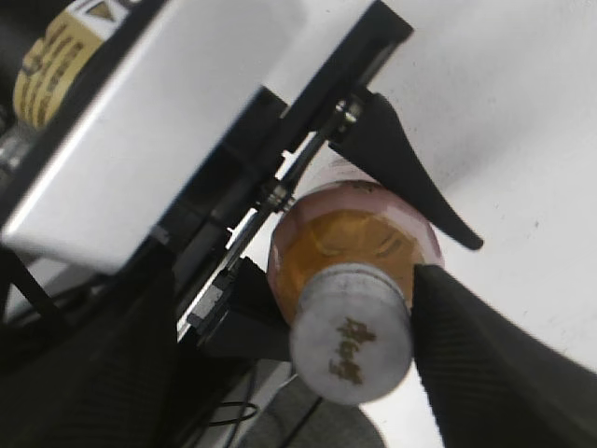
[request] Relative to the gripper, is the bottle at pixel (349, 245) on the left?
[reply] No.
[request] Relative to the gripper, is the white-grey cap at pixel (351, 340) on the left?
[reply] No.
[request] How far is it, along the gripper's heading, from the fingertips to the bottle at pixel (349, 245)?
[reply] 2.2 cm.
